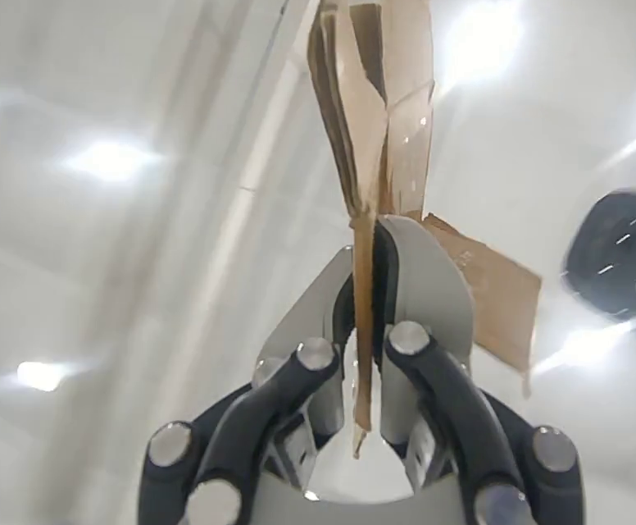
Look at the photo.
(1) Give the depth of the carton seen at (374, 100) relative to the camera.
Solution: It's 10.0 cm away.
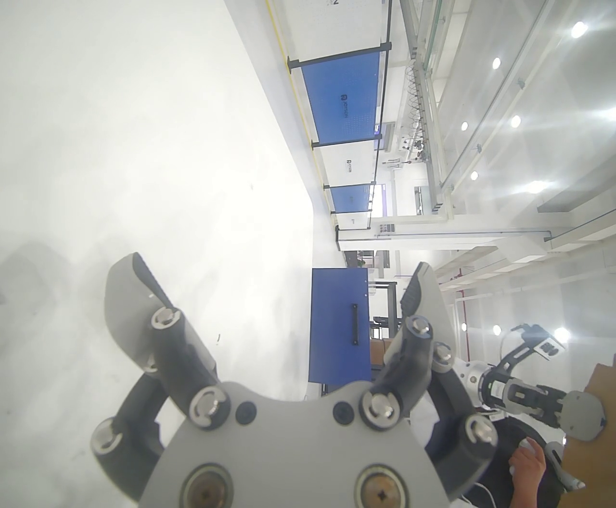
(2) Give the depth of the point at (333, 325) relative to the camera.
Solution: It's 79.4 cm away.
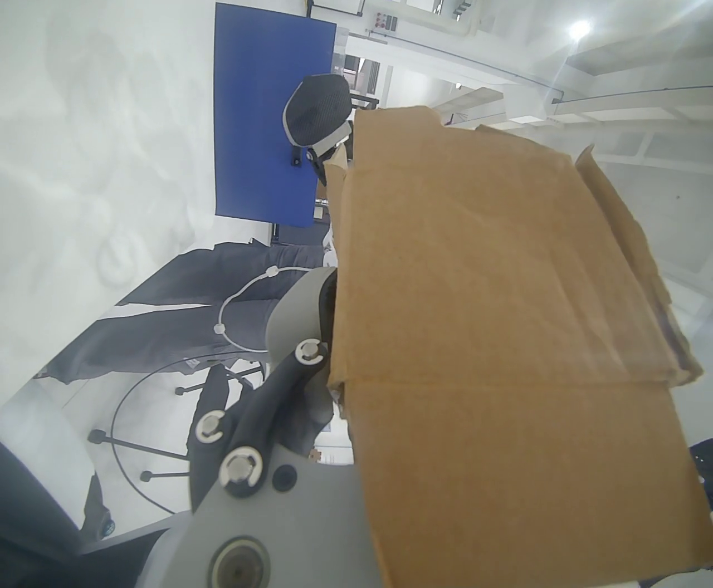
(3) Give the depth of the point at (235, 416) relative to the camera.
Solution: It's 7.5 cm away.
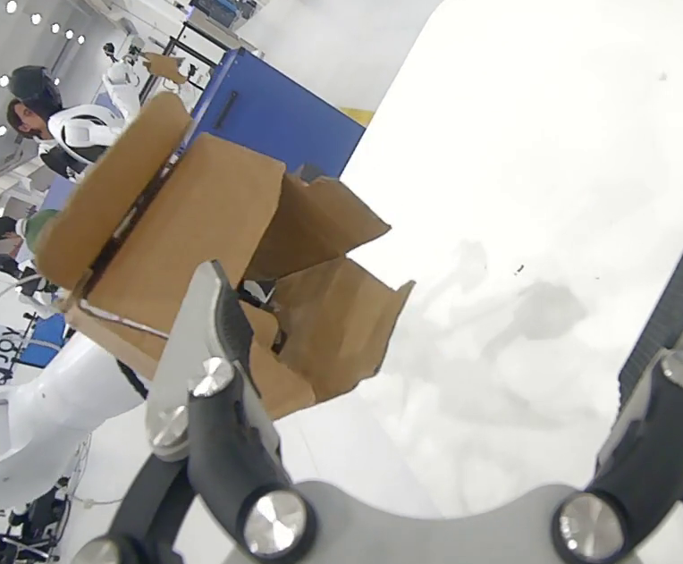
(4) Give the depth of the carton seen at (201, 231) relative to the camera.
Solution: It's 16.9 cm away.
